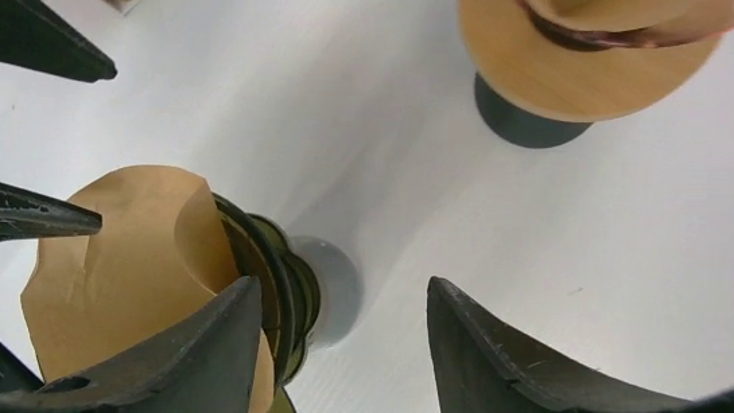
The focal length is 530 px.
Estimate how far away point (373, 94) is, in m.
0.401
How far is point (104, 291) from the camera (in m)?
0.171
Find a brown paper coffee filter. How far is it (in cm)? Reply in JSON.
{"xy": [103, 292], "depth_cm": 17.1}
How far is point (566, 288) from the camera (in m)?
0.364
